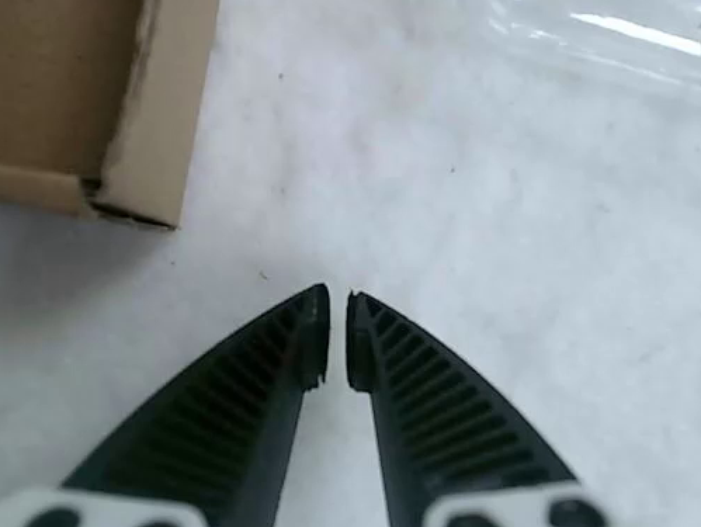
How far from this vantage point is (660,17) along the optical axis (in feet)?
0.54

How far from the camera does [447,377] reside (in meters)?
0.11

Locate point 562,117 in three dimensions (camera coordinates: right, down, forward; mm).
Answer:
(58, -40, 169)

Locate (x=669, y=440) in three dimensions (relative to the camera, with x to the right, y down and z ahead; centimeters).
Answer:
(8.3, 4.6, 16.6)

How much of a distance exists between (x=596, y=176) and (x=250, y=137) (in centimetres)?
9.3

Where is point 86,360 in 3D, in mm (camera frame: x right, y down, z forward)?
(-65, 24, 161)

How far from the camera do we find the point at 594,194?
16.9 cm

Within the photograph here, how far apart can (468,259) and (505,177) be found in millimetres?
24

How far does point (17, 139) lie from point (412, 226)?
99 millimetres

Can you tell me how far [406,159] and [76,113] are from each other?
0.08 metres

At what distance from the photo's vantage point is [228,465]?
0.301 ft

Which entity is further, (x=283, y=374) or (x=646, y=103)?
(x=646, y=103)

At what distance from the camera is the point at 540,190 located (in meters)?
0.17

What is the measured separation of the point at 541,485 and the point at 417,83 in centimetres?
11.5

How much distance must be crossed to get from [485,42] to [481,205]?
4.4 cm

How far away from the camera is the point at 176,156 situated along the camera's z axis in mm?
142

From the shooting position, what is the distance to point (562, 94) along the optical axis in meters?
0.17

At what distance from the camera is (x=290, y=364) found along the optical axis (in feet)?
0.38

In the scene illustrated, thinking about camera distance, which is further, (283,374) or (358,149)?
(358,149)

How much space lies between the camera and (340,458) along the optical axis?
0.530ft
